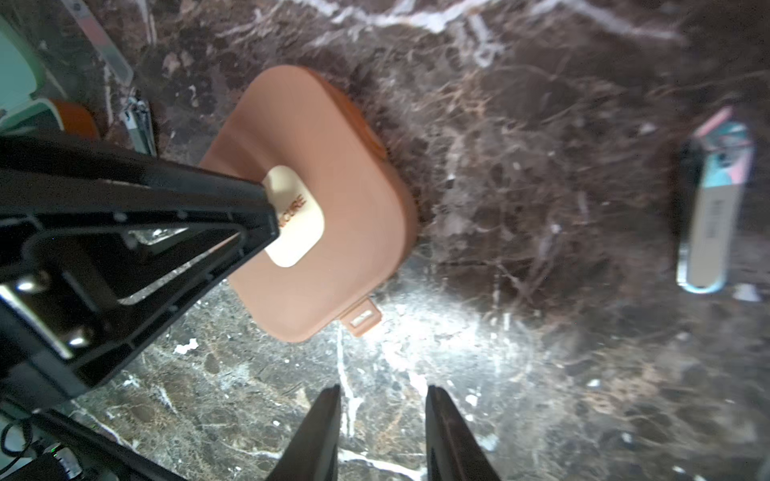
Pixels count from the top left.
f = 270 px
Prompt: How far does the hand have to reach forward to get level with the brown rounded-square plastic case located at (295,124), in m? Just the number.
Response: 0.069

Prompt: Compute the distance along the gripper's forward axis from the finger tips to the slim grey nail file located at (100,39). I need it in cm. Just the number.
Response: 16.9

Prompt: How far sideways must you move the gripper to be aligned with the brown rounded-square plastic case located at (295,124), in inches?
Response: 1.6 left

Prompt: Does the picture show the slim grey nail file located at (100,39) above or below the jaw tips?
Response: above

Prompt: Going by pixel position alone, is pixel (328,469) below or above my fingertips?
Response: below

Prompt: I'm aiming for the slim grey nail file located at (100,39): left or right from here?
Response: left

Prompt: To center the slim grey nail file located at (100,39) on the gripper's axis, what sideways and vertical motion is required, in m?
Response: 0.202 left and 0.126 up

